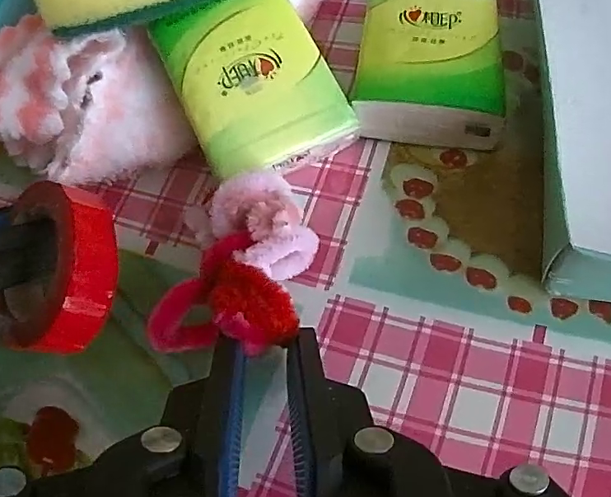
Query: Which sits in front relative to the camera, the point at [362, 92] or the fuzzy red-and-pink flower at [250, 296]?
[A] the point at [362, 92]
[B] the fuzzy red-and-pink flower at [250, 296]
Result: B
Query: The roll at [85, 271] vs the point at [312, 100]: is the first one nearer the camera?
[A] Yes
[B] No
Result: A
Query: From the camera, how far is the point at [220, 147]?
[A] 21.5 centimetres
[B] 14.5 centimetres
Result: B
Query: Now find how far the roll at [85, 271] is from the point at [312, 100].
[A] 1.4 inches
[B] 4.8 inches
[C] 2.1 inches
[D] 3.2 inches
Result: D
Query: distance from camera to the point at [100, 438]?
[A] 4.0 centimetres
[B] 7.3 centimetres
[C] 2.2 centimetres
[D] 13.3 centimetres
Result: D
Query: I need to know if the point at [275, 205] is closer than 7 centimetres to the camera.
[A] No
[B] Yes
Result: A
